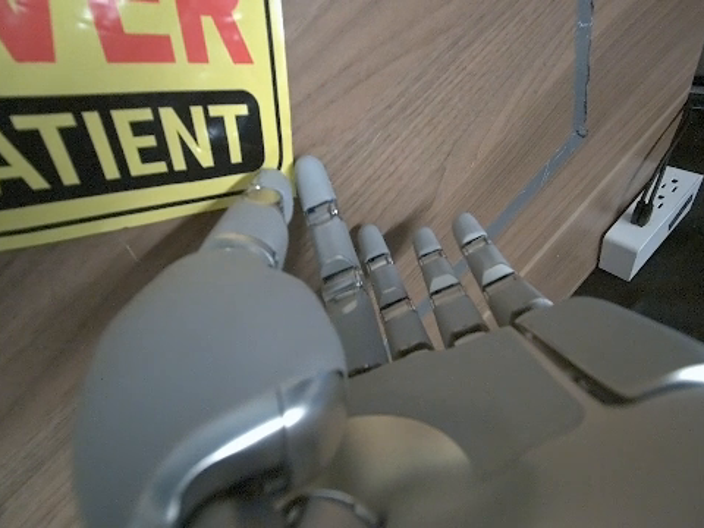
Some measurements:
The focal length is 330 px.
* **closer to camera (the spot at 475,65 vs the spot at 201,170):** The spot at 201,170.
* **sensor-to-spot at 607,88 distance:** 0.282 meters.
* **depth to the spot at 8,191:** 0.111 meters.
* **range to the spot at 596,213:** 0.390 meters.
